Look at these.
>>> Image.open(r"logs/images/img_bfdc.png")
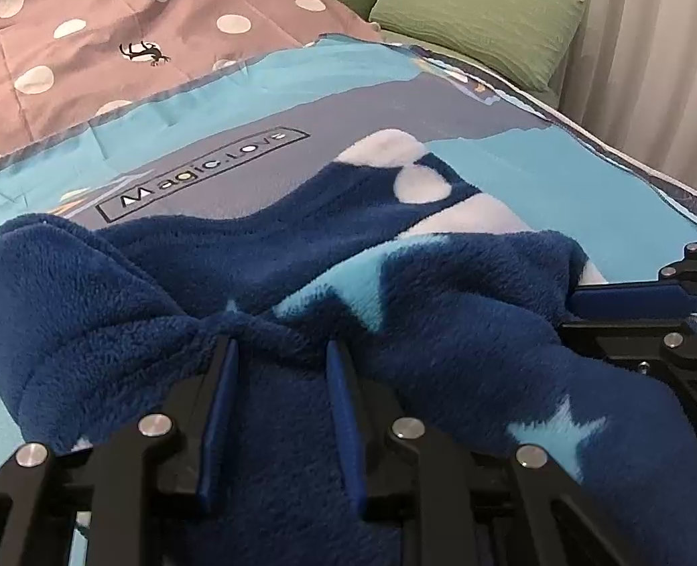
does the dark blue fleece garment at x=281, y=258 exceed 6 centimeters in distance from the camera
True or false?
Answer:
true
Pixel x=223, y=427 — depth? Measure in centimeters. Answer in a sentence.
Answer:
It's about 8.4 centimeters away.
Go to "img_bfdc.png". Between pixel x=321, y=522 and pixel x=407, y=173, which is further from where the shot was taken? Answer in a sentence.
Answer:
It's pixel x=407, y=173.
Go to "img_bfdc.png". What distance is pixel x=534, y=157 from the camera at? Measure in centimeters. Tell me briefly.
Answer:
Around 34.7 centimeters.
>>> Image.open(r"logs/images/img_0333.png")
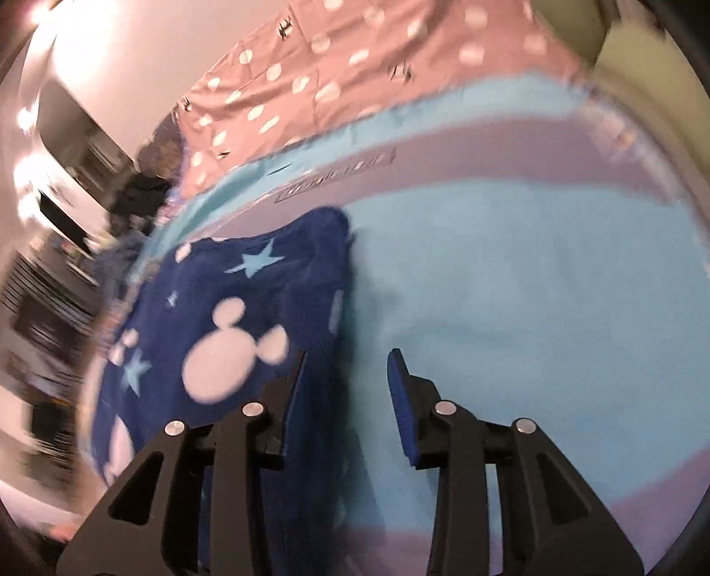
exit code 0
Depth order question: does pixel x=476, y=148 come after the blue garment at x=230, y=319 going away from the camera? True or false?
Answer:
true
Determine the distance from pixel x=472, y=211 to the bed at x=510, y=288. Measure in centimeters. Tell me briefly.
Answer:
Somewhere around 7.3 centimeters.
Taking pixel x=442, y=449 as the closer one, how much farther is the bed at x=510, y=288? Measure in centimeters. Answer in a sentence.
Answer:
The bed at x=510, y=288 is farther by 8.5 centimeters.
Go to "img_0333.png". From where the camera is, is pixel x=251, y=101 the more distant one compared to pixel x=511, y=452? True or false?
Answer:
true
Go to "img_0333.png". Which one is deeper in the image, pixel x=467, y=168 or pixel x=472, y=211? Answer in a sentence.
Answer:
I'd go with pixel x=467, y=168.
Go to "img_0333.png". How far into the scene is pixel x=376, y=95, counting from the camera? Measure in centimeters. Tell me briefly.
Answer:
Approximately 54.4 centimeters.
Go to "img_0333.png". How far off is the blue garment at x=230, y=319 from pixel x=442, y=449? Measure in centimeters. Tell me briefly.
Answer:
Around 16.8 centimeters, point to point.
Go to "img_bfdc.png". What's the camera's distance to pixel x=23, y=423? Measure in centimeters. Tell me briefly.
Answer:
8.5 centimeters, roughly.
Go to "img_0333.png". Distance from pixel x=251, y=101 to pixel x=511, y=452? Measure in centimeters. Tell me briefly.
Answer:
Approximately 112.4 centimeters.
